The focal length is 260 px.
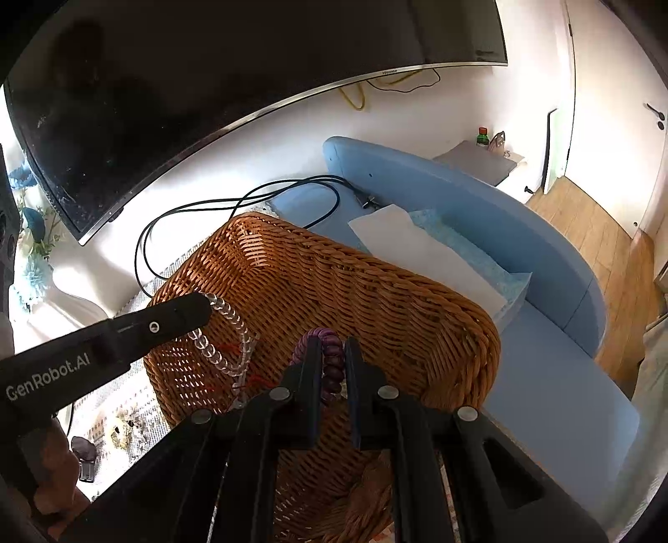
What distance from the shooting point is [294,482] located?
5.49 inches

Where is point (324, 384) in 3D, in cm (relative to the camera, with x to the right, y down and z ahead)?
(-0.4, 5.2, 11.6)

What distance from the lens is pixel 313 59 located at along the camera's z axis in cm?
23.0

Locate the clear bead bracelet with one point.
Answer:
(221,347)

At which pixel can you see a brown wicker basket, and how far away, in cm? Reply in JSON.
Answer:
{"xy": [376, 293], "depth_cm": 17.8}

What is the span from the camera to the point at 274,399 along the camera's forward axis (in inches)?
2.91

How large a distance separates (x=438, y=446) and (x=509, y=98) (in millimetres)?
1093

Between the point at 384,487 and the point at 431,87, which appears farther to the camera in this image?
the point at 431,87

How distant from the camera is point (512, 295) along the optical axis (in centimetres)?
14.7

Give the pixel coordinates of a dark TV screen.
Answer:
(209,63)

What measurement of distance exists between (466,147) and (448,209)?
1.857 ft

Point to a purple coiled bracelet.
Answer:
[330, 359]

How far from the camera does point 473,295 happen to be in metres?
0.149

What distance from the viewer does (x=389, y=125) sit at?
0.460m

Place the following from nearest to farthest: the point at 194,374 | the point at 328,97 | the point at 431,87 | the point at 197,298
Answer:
the point at 197,298
the point at 194,374
the point at 328,97
the point at 431,87

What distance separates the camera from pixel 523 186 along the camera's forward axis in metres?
1.068

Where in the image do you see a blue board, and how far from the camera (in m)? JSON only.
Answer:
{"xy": [480, 201], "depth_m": 0.186}

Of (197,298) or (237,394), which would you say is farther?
(237,394)

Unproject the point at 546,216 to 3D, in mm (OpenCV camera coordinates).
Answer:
(1284, -369, 1112)

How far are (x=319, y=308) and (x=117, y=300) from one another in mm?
394

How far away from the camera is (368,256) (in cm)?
18.3

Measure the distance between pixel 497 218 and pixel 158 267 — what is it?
1.566 ft
